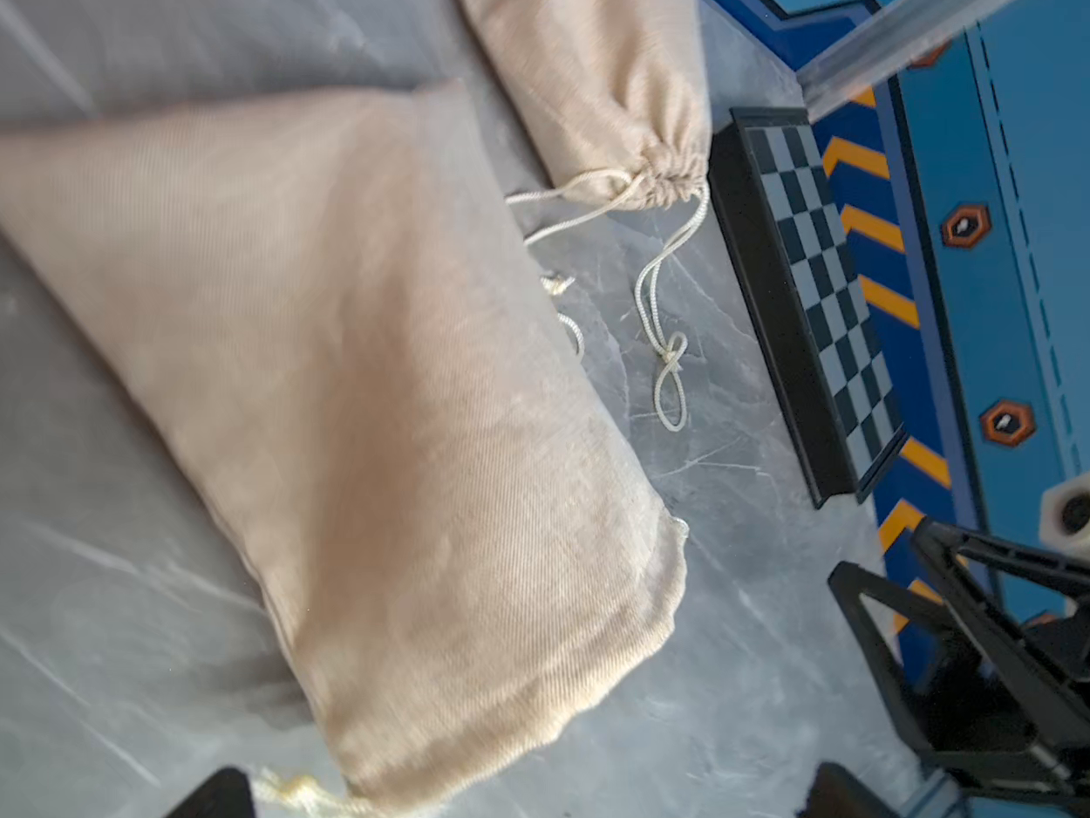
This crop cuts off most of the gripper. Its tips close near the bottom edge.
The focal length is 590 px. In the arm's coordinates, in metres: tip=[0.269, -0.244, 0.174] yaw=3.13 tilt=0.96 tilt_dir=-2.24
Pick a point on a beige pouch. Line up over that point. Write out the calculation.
Beige pouch: at (281, 255)
Going straight down, the gripper lands at: (244, 701)
Gap right in the image ≈ -0.016 m, after correcting for the viewing angle (in raw pixels, the point is right of the landing spot)
Gap up in the image ≈ 0.142 m
Image right, in the arm's axes = (cos(yaw), sin(yaw)) = (cos(3.13), sin(3.13)) = (-1.000, 0.012)
Image up, in the arm's axes = (-sin(yaw), cos(yaw)) = (-0.012, -1.000)
Move = gap right · image right + gap up · image up = -0.016 · (-1.000, 0.012) + 0.142 · (-0.012, -1.000) = (0.014, -0.142) m
Goal = tip + move = (0.269, -0.244) + (0.014, -0.142) = (0.283, -0.386) m
Distance to move = √(0.014² + (-0.142)²) = 0.143 m
Lined up already (within 0.02 m)? 0.143 ≥ 0.02, so no
